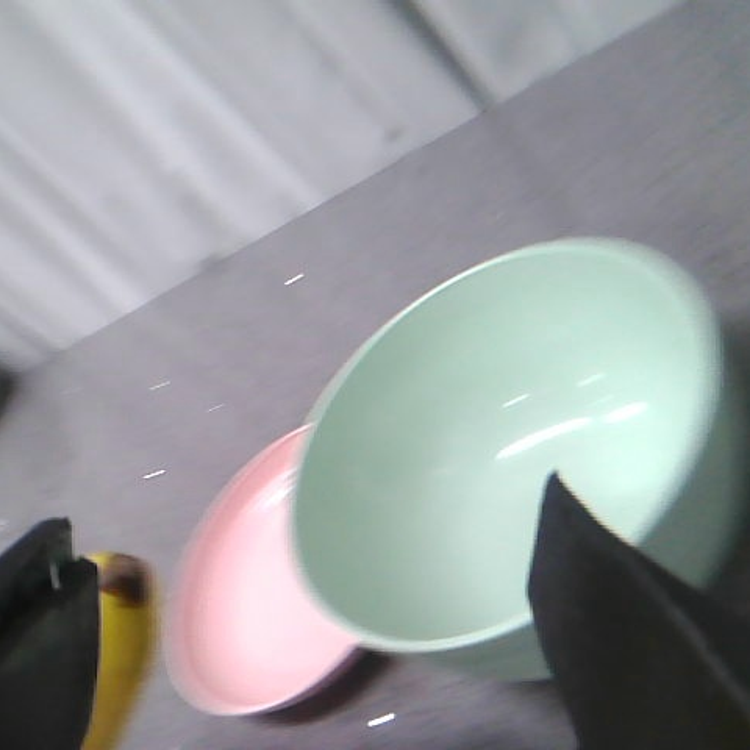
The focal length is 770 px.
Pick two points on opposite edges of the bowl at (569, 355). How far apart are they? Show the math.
Actual span ≈ 18.2 cm
Opposite edges: (310, 587), (723, 345)
Span in pixels = √((723 - 310)² + (587 - 345)²) = 479 px
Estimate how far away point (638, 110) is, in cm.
56.3
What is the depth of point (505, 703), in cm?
32.9
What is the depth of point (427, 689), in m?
0.361
